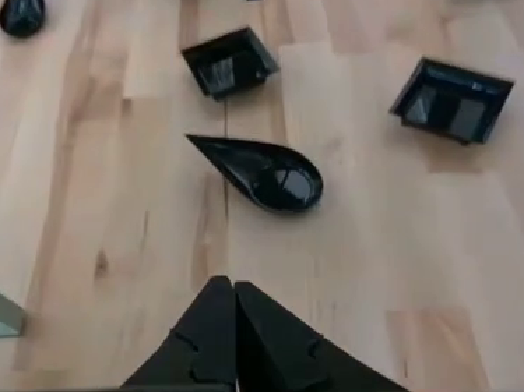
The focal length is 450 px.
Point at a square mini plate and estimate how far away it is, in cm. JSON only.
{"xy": [452, 98], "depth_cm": 31.1}
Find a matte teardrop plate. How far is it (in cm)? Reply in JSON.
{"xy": [271, 173], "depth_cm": 29.7}
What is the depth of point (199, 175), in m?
0.323
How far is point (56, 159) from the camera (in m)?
0.353
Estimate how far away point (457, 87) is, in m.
0.313
